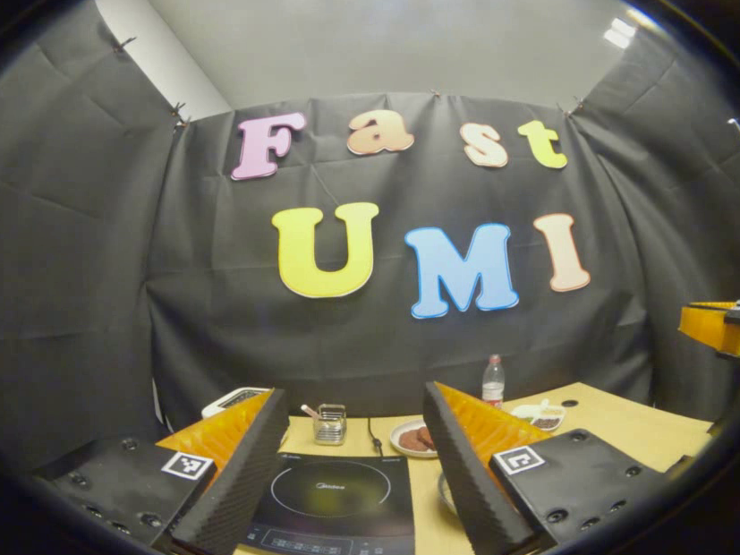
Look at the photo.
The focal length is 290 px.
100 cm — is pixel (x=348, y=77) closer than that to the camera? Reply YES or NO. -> NO
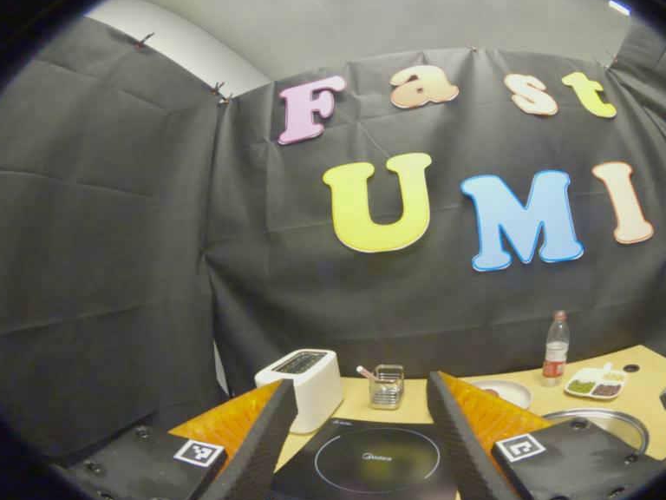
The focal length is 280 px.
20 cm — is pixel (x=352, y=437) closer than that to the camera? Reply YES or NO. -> NO
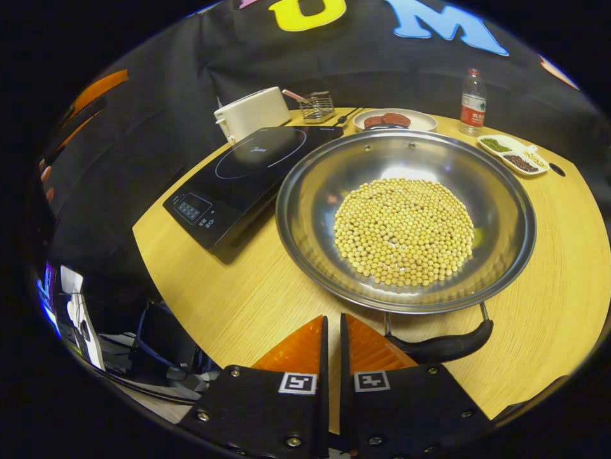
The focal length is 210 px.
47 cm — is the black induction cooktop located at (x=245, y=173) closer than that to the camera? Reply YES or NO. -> YES
